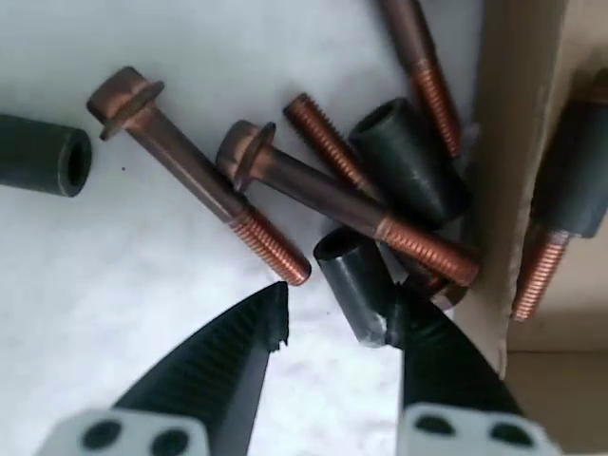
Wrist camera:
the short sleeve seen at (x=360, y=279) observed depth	0.140 meters
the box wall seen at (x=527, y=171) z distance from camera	0.112 meters
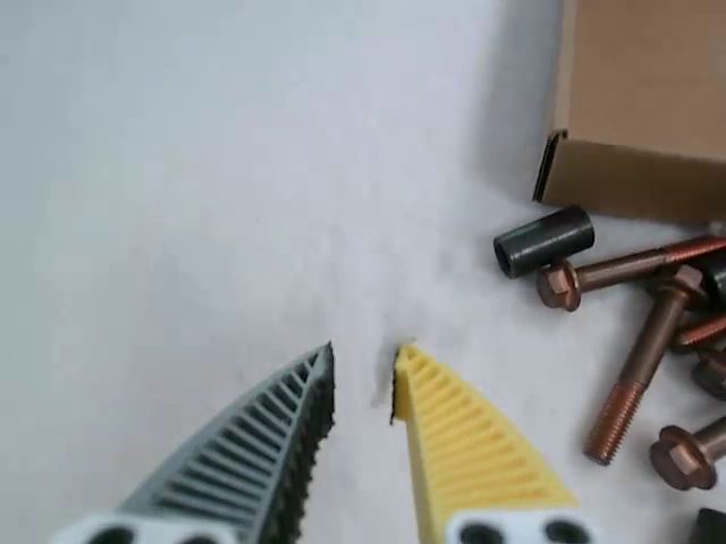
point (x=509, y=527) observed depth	0.076 meters
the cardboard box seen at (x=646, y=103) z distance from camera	0.235 meters
